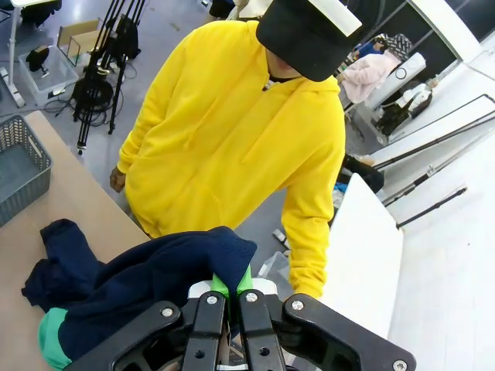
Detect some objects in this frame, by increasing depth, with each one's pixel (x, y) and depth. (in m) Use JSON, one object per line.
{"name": "gray plastic basket", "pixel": [25, 165], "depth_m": 0.637}
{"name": "yellow hoodie", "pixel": [206, 146], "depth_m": 0.694}
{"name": "white table", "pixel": [364, 252], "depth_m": 1.369}
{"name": "cardboard box", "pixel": [75, 40], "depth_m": 1.665}
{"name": "clear plastic bin", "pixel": [61, 75], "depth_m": 1.826}
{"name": "clear plastic bin", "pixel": [276, 269], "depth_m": 2.052}
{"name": "pink jacket", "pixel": [368, 73], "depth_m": 2.229}

